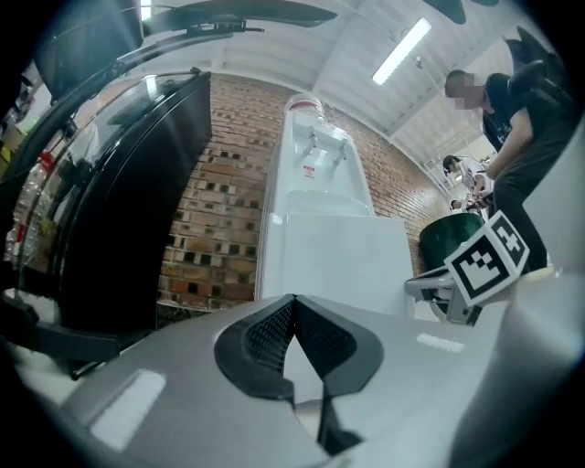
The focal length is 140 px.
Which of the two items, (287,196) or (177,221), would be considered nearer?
(287,196)

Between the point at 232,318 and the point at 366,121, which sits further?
the point at 366,121

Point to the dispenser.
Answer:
[321, 239]

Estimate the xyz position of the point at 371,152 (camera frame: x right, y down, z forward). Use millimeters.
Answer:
(896, -932, 1348)

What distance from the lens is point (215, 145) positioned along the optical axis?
666 mm

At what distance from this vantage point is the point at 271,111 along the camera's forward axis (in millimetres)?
941

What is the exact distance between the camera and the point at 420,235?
3.865 ft

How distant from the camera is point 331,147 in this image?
1.442ft

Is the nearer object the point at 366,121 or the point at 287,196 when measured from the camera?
the point at 287,196

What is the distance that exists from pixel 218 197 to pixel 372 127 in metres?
2.479

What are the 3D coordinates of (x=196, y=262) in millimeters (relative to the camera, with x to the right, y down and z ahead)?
(-396, 124, 488)

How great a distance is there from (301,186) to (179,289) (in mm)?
588

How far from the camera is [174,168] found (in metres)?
0.396

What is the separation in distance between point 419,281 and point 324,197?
9.38 inches

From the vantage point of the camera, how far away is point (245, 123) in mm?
798

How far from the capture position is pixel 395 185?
1.322 m

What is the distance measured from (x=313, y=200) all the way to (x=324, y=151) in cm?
25.8

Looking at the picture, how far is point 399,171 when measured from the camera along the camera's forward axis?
154.6cm
